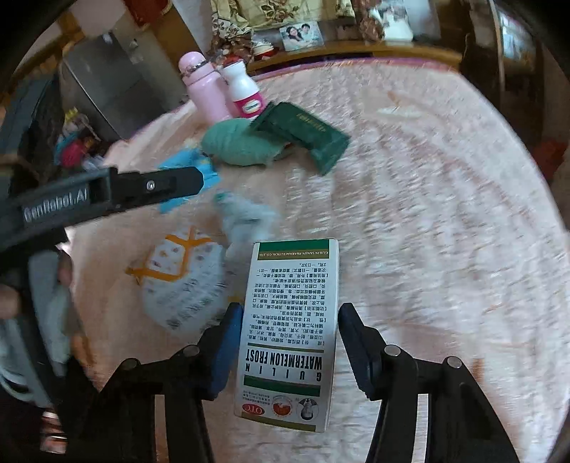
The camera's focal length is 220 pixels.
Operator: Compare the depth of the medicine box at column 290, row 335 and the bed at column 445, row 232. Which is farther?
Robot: In this photo, of the medicine box at column 290, row 335 and the bed at column 445, row 232, the more distant one is the bed.
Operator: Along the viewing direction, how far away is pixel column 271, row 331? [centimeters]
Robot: The z-distance from the camera to pixel column 271, row 331 is 10.2 cm.
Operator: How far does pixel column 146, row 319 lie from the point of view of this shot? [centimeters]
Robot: From where the picture was taken, pixel column 146, row 319 is about 17.5 cm away.
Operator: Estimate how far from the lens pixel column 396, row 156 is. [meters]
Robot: In this image, the depth of pixel column 396, row 156 is roughly 0.184 m.
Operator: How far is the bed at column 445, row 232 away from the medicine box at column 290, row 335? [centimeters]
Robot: The direct distance between the bed at column 445, row 232 and the medicine box at column 290, row 335 works out to 13.1 cm.
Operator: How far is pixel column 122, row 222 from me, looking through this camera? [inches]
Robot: Measured from the camera, pixel column 122, row 222 is 11.9 in away.
